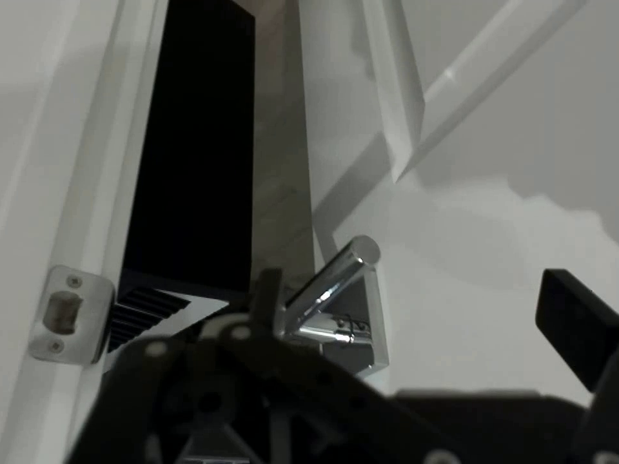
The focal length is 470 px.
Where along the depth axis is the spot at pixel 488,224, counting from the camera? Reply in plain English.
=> Close to 10.1 in.
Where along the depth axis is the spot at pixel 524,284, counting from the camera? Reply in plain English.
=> Close to 9.0 in.
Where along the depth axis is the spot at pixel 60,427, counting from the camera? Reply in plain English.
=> Close to 10.4 in.
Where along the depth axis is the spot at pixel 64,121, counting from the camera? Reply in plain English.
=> Close to 13.2 in.
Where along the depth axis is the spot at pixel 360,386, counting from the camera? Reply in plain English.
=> Close to 3.5 in.
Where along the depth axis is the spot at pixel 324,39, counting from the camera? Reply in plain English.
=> Close to 21.7 in.
